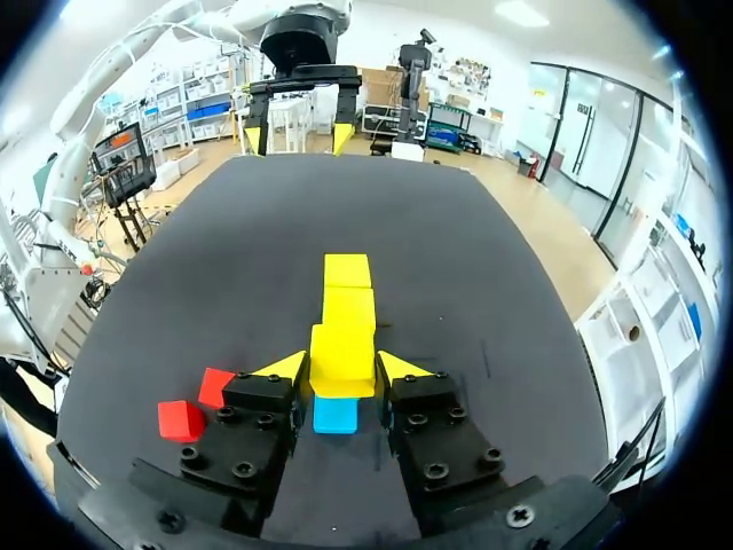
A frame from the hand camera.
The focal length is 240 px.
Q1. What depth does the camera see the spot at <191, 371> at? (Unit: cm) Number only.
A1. 17.9

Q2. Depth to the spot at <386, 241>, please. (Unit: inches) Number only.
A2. 13.1

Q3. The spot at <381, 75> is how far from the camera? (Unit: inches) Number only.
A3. 111.8

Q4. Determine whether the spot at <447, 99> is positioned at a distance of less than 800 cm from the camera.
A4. yep

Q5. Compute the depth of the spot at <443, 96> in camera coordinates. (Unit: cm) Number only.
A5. 328.7

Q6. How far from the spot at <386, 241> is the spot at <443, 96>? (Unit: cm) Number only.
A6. 449.2

